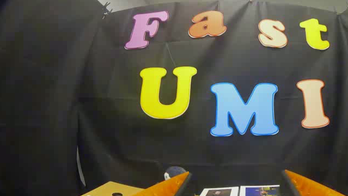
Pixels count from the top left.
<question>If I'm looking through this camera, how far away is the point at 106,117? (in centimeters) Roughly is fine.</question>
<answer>107</answer>
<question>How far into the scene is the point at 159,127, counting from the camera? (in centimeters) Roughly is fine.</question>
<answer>97</answer>
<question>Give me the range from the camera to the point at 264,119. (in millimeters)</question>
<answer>815</answer>
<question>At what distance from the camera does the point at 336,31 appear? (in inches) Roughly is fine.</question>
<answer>29</answer>
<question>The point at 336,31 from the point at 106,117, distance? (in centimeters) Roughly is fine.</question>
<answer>163</answer>
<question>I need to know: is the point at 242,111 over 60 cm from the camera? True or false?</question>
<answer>true</answer>
